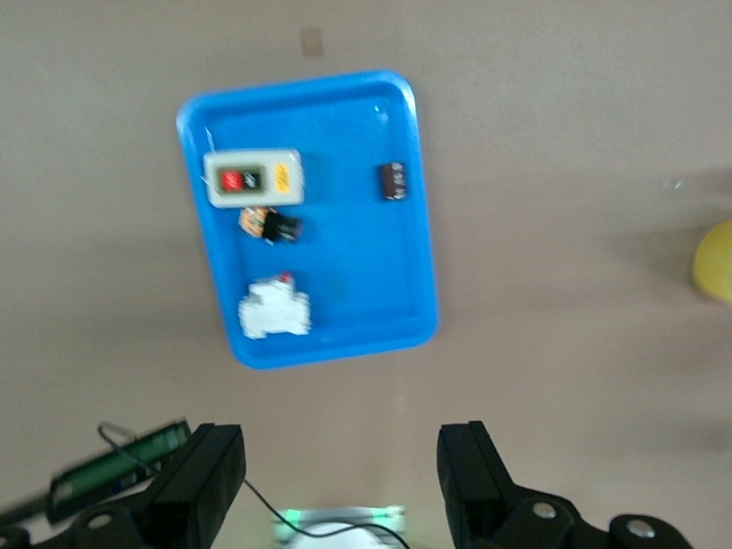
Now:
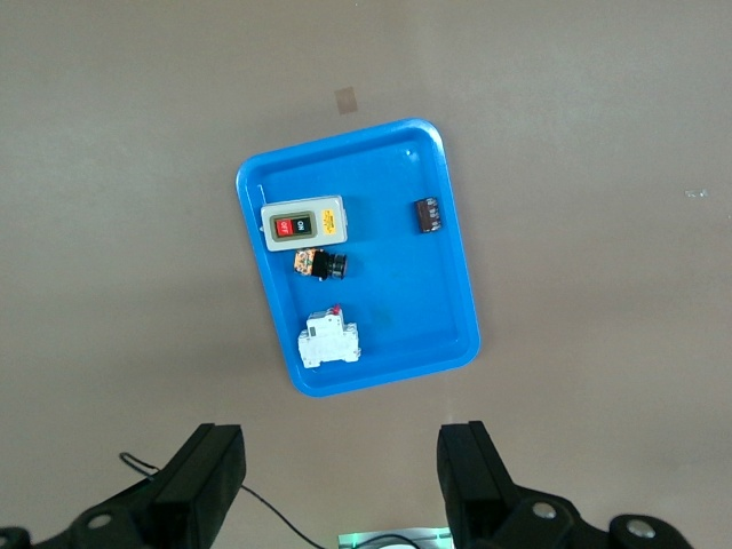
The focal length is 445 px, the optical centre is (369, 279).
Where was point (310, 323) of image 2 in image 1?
[255, 289]
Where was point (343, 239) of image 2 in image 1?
[298, 200]
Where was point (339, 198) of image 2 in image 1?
[295, 153]
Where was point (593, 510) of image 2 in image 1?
hidden
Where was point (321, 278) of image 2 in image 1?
[271, 241]
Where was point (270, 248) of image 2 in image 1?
[214, 203]
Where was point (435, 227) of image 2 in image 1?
[399, 195]
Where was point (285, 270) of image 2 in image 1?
[231, 229]
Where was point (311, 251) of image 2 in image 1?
[262, 210]
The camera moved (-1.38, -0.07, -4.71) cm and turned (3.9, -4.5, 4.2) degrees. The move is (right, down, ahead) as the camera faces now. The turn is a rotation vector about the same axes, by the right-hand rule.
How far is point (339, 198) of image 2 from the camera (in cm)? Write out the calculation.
In image 1: (295, 153)
Lens distortion: small
Without the rotation = (295, 153) rotated by (-3.9, 4.5, -4.2) degrees = (324, 191)
Shift in x = 324 - 339 = -15 px
Pixels from centre = 324 - 369 = -45 px
Depth = (focal length * move right - pixels from centre * move ahead) / shift = (445 * (-1.38) - (-45) * (-4.71)) / (-15) = (-614.1 - 211.95) / (-15) = -826.05 / (-15) = 55.1 cm
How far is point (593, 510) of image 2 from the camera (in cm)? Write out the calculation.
In image 1: hidden, so can't triangulate
Depth by eye: about 68.6 cm
